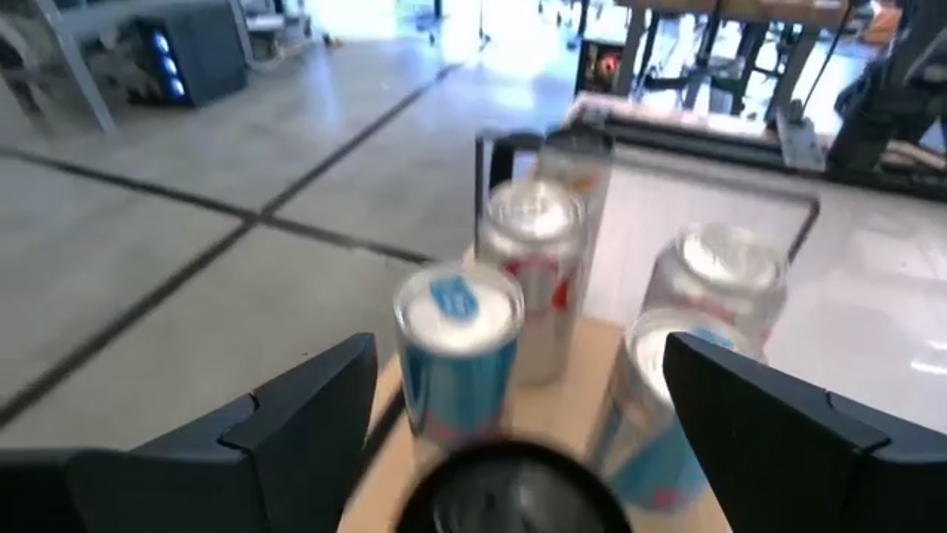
Q: Would the gripper have to move left or right to meet the silver-topped can near <530, 242>?
A: Should be right.
Q: Tell me how far into the scene the silver-topped can near <530, 242> sits, measured from the camera. In cm, please.
A: 25.0 centimeters.
Q: How far is the slim blue-tabbed can near <459, 301> from my fingertips? In cm, please.
A: 8.7 centimeters away.
